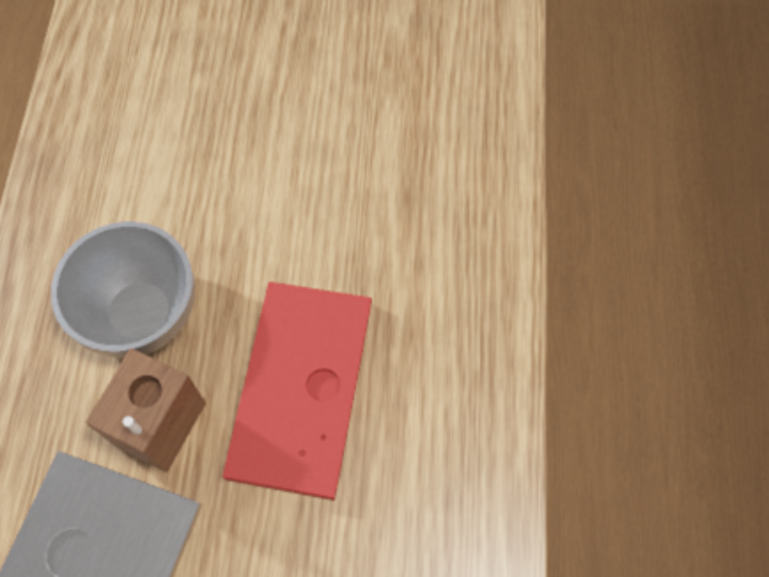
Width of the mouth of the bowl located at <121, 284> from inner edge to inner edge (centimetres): 10.6cm
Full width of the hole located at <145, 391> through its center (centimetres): 2.6cm
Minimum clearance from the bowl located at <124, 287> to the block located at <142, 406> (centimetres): 0.7cm
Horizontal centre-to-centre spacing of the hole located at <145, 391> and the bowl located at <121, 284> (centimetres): 10.2cm
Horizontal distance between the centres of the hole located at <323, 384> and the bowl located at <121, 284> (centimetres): 17.8cm
